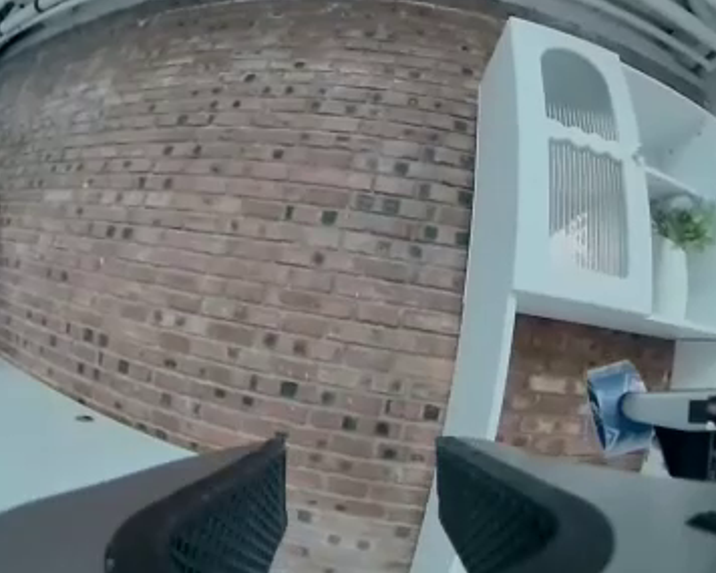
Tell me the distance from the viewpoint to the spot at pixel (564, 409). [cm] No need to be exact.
I'd say 74 cm.
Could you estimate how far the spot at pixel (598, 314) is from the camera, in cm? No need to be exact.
The depth is 53 cm.
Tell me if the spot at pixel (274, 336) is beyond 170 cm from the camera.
no
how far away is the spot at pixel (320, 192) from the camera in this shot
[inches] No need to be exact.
I'd say 33 in.
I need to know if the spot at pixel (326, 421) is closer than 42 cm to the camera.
no
